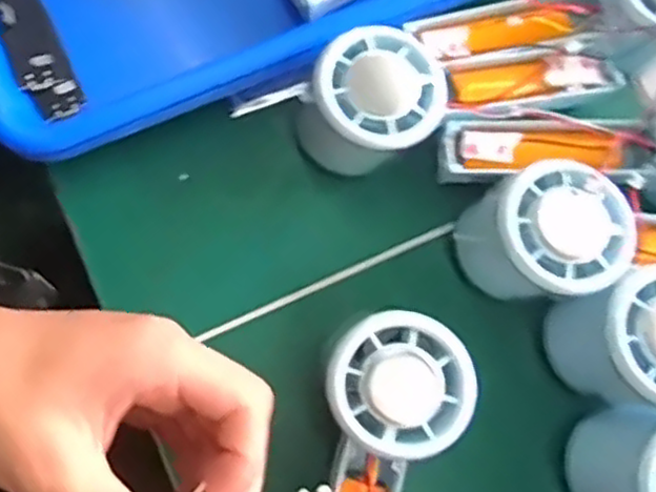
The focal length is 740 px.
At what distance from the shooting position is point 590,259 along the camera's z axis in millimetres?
331

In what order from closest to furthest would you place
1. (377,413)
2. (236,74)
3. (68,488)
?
(68,488) < (377,413) < (236,74)

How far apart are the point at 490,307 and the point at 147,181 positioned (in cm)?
18.3

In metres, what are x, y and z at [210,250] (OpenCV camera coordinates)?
(-0.060, 0.002, 0.370)

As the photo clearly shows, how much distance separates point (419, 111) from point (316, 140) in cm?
6.8

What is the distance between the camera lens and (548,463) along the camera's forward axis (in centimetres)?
37.3

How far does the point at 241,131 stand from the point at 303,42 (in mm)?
59

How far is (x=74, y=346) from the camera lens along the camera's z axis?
0.243 metres

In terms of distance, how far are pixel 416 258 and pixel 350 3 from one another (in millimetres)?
131

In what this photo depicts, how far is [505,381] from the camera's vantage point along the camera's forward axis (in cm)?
38.6

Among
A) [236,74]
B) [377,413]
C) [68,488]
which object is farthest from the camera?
[236,74]

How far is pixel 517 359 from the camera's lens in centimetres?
38.6

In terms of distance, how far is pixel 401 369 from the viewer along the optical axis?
1.029 feet

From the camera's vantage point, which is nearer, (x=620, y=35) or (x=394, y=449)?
(x=394, y=449)

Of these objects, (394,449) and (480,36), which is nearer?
(394,449)

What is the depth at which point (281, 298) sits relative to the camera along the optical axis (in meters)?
0.370

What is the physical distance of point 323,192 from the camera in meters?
0.384

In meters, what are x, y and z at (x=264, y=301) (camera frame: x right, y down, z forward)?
(-0.032, 0.027, 0.369)

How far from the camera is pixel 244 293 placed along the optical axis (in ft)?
1.212

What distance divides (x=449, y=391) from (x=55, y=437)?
0.157 meters

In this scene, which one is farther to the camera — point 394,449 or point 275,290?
point 275,290

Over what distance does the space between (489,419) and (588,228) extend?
0.110m

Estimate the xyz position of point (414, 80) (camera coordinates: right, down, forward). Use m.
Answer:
(0.038, -0.074, 0.333)
